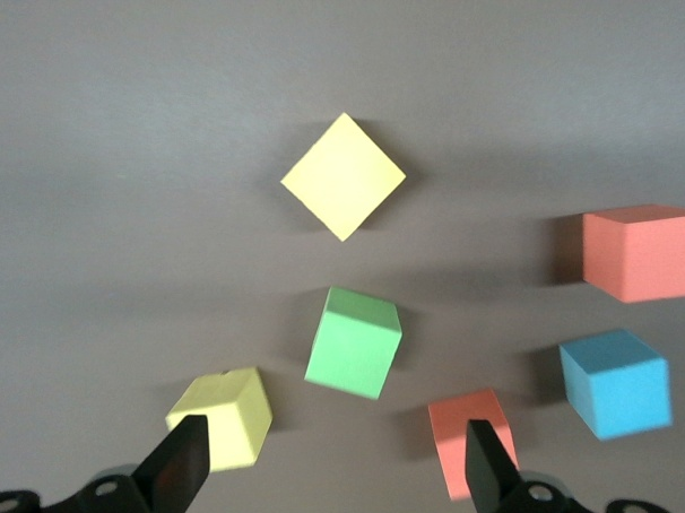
Input: Is a leftward move in the image the correct choice for getting from the light blue matte foam cube seen at <616, 375> to the green block seen at <357, 338>?
Output: Yes
Input: If my eyes are on the light blue matte foam cube seen at <616, 375> and I'm where the camera is, should I glance left or right to spot the yellow block seen at <345, 175>?
Output: Left
Input: If you spun the picture half a turn, which of the yellow block seen at <345, 175> or the green block seen at <357, 338> would sit higher in the frame?
Output: The green block
Input: Sweeping right in the camera image, does the gripper travel toward or away from the orange block seen at <450, 415>?
Output: Toward
Input: A scanner reads this picture one horizontal line at a time, beginning with the bottom line. Which of the green block seen at <357, 338> or the yellow block seen at <345, 175> does it reach first?
Output: The green block
